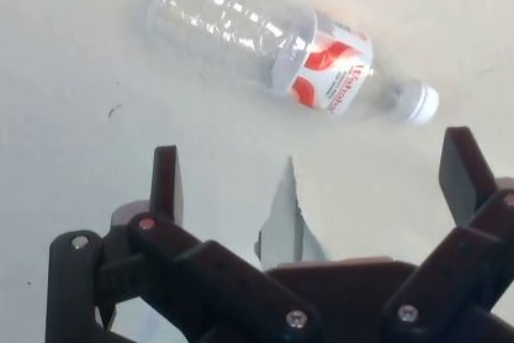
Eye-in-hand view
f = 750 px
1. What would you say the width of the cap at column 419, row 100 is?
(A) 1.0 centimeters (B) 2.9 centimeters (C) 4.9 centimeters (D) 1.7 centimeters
(B)
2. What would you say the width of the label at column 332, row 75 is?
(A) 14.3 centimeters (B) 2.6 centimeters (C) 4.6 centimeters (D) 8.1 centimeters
(C)
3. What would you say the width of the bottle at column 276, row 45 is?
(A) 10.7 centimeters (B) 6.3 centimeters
(B)
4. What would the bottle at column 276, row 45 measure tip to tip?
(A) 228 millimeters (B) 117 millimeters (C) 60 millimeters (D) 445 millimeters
(A)
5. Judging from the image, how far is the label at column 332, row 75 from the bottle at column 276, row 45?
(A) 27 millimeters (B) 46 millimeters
(B)
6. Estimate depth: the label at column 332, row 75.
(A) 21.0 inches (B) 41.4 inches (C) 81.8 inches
(A)
